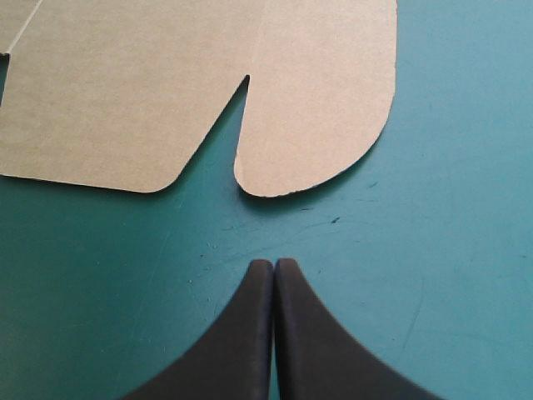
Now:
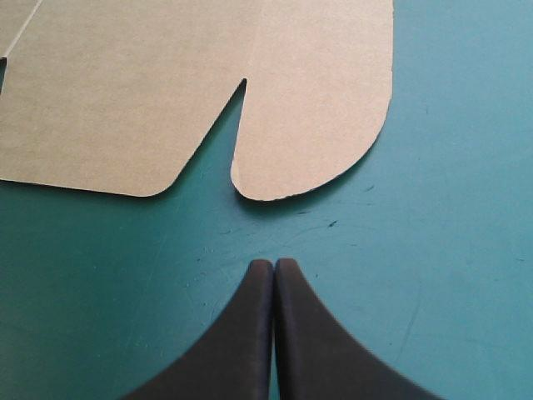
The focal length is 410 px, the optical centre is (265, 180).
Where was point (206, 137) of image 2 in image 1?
[209, 133]
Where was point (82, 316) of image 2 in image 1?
[85, 311]
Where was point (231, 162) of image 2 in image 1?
[234, 158]
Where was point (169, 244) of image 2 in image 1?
[172, 240]
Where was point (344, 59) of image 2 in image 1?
[347, 56]
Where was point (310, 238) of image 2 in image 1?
[313, 234]
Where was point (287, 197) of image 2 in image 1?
[290, 193]
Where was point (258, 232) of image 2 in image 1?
[261, 229]
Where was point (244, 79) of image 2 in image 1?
[247, 75]
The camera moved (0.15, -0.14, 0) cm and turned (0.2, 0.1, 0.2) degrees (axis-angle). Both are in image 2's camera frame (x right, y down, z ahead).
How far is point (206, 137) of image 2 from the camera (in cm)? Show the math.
Same point in image 1: (209, 133)
Lens distortion: small
Corrected for the turn = (209, 133) rotated by (-0.2, -0.1, -0.2) degrees = (208, 135)
Parallax in x = 208 − 206 = 2 px, too small to triangulate
Estimated depth ≈ 26.0 cm
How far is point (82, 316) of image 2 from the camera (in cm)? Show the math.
Same point in image 1: (85, 311)
Lens distortion: small
Corrected for the turn = (85, 311) rotated by (-0.2, -0.1, -0.2) degrees = (84, 313)
Parallax in y = 313 − 316 = -3 px, too small to triangulate
Estimated depth ≈ 21.7 cm
